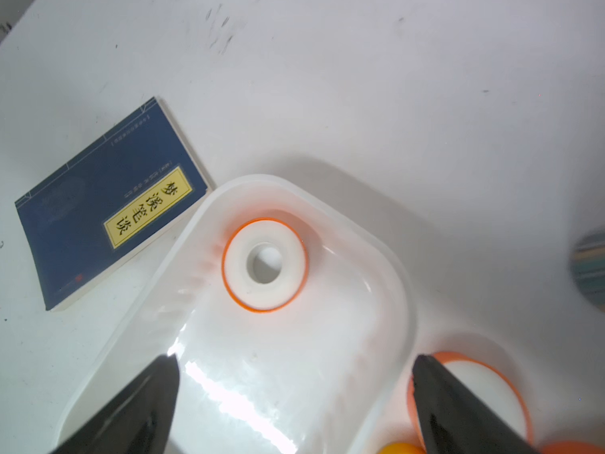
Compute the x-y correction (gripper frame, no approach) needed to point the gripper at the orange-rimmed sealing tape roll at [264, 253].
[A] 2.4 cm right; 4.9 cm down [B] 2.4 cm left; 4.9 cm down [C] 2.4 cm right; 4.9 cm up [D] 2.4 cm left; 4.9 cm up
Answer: [B]
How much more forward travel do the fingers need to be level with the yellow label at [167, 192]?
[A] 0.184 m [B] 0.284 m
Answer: [A]
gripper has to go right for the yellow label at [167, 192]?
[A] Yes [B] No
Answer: [B]
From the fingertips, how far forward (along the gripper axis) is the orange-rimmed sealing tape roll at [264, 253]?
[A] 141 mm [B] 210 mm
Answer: [A]
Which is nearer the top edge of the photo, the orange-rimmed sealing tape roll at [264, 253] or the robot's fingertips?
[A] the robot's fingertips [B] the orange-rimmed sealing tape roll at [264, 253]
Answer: [B]
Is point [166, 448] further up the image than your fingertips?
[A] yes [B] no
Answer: [B]
